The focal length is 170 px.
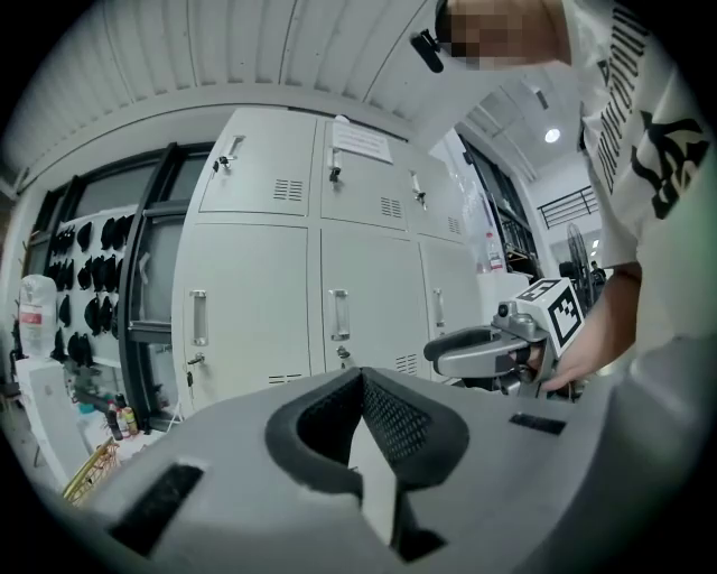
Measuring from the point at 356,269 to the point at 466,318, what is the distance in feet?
1.375

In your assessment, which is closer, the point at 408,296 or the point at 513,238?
the point at 408,296

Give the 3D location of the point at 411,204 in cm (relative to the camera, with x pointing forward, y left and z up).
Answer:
(51.1, -17.5, 26.9)

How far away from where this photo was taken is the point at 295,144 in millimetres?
394

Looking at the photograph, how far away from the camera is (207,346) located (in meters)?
0.256

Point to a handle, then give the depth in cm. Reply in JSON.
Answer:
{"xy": [337, 314], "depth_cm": 36.2}

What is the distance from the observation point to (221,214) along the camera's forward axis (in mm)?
300

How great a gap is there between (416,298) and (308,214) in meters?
0.351

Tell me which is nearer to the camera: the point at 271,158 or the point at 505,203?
the point at 271,158

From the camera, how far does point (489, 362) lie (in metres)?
0.147

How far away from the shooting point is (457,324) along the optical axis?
1.614ft

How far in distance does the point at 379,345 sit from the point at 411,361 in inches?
4.33

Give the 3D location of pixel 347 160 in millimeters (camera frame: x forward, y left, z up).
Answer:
(449, 33, 385)

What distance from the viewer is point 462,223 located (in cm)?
61.0

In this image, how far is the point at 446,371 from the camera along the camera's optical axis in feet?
0.524

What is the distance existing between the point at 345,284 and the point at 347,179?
0.304 metres

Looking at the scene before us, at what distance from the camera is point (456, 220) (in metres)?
0.597
